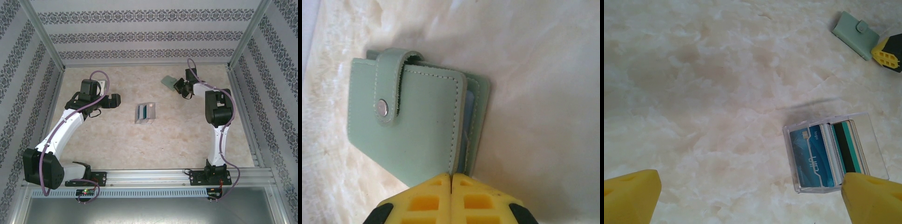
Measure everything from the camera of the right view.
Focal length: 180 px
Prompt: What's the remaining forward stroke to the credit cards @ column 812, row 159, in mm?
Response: About 139 millimetres.

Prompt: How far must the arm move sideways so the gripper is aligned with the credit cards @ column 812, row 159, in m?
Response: 0.088 metres to the right.

